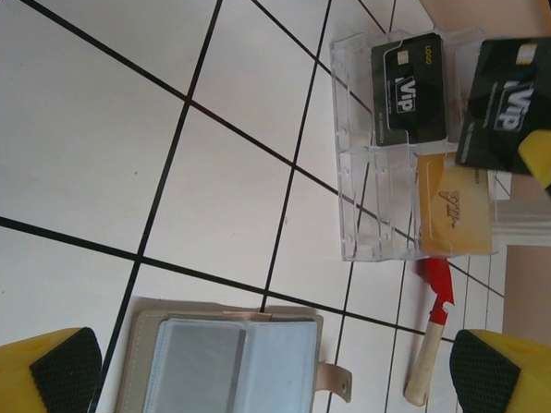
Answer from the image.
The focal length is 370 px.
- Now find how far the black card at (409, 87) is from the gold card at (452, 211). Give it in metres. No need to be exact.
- about 0.11 m
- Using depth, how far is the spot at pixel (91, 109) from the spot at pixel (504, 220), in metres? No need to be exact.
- about 0.48 m
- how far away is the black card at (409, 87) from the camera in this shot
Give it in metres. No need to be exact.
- about 0.32 m
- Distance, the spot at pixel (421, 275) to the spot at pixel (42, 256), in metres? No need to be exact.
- about 0.40 m
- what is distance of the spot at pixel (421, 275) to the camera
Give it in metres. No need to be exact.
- about 0.44 m
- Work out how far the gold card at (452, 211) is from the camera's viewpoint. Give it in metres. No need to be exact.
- about 0.32 m
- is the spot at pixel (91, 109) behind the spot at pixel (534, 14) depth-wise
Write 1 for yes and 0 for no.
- 0
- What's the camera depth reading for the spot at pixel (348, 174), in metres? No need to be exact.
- about 0.34 m
